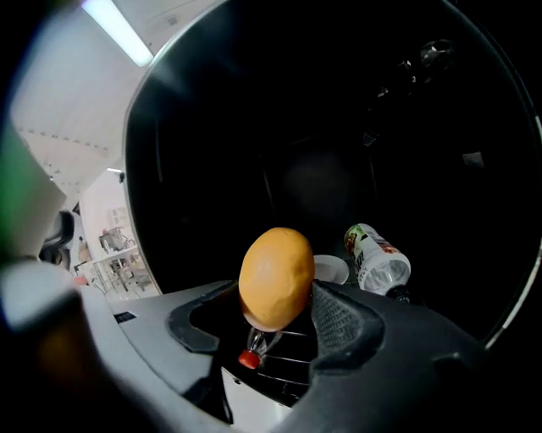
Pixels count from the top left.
the plastic bottle near (378, 260) range from camera: 145 millimetres
real distance the plastic bottle near (378, 260) to the yellow-orange fruit near (277, 278): 159 millimetres
depth of the surface at (282, 258): 85 millimetres
the surface at (337, 289) depth value: 69 millimetres
